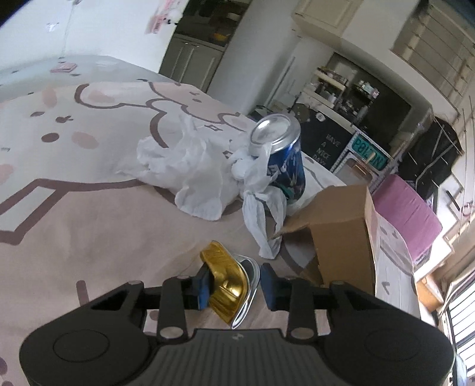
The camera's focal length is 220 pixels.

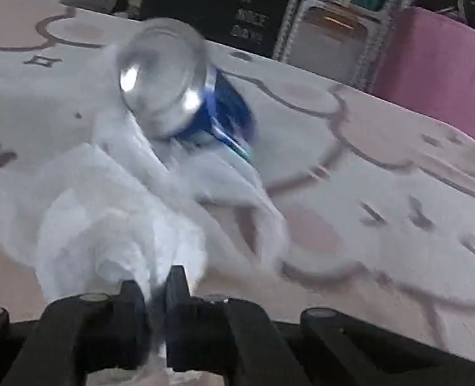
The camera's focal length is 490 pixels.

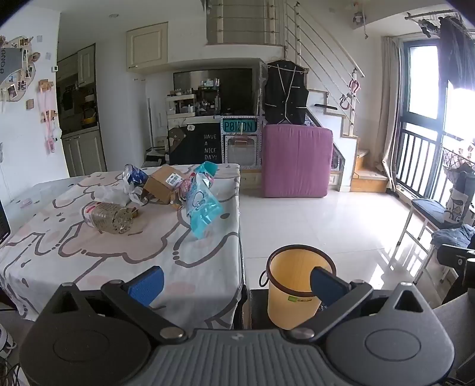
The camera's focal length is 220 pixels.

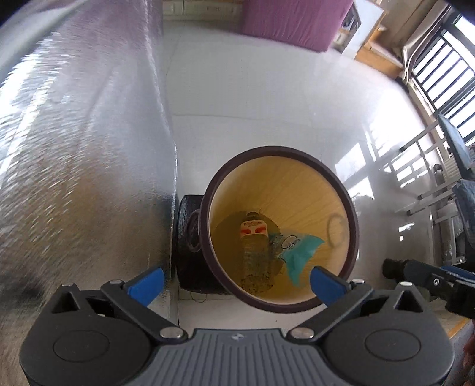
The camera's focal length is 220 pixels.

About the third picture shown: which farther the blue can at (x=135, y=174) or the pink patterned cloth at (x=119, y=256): the blue can
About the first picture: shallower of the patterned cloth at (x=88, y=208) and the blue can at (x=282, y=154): the patterned cloth
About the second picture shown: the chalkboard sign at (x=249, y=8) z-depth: 196.6cm
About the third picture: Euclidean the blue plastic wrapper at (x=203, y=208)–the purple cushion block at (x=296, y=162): 192.4cm
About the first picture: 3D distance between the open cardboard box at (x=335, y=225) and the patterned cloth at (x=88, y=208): 20.1cm
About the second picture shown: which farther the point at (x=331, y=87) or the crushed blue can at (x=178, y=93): the point at (x=331, y=87)
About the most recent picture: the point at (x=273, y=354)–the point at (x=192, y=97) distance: 113.7cm
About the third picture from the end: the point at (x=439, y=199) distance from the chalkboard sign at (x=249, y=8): 175.9cm
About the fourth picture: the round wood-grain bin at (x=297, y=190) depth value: 40.6cm
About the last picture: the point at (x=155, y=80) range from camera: 26.7cm
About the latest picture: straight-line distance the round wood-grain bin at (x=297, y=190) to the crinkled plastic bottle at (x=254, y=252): 14.1cm
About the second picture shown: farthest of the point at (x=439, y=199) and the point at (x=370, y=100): the point at (x=370, y=100)
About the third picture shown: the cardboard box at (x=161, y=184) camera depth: 57.3cm
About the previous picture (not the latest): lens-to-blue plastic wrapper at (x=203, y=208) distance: 43.8cm
